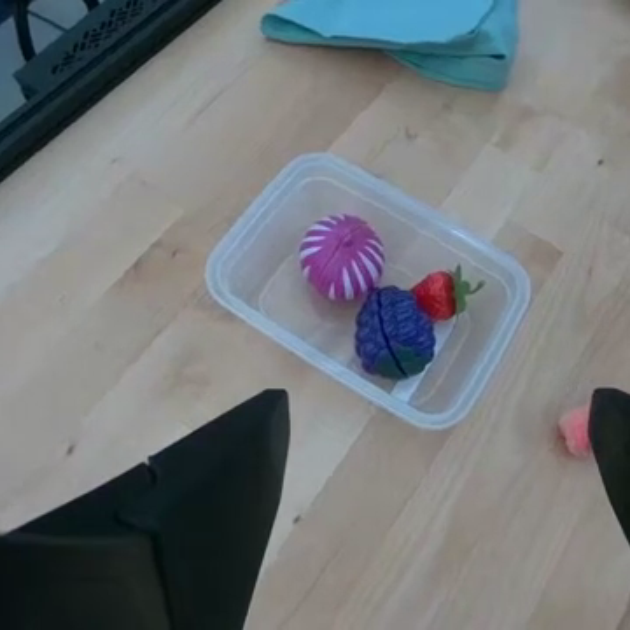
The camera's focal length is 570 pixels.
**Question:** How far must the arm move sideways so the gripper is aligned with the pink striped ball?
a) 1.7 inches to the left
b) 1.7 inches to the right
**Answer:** a

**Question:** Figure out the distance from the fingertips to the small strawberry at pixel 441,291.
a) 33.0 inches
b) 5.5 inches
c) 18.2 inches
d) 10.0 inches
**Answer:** d

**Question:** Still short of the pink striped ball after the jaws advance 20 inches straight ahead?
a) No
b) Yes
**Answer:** a

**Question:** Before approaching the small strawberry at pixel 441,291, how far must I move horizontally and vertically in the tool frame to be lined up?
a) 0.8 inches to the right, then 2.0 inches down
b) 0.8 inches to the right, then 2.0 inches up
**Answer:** a

